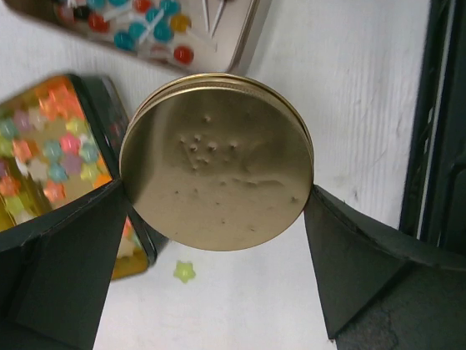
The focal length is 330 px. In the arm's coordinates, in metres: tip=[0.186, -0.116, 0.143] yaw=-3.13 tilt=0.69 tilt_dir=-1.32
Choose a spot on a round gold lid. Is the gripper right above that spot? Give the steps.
Round gold lid: at (217, 153)
Spot straight below the gripper: (214, 191)
Error right in the image ≈ 0.004 m
Error up in the image ≈ 0.020 m
Image right, in the arm's axes = (cos(yaw), sin(yaw)) = (cos(-3.13), sin(-3.13)) = (-1.000, -0.012)
Image up, in the arm's axes = (-sin(yaw), cos(yaw)) = (0.012, -1.000)
Move = error right * image right + error up * image up = 0.004 * (-1.000, -0.012) + 0.020 * (0.012, -1.000) = (-0.004, -0.020) m
New position = tip + move = (0.186, -0.116) + (-0.004, -0.020) = (0.182, -0.136) m
Length of the move = sqrt((-0.004)^2 + (-0.020)^2) = 0.02040 m
Lined up (within 0.02 m)? 0.02040 >= 0.02, so no
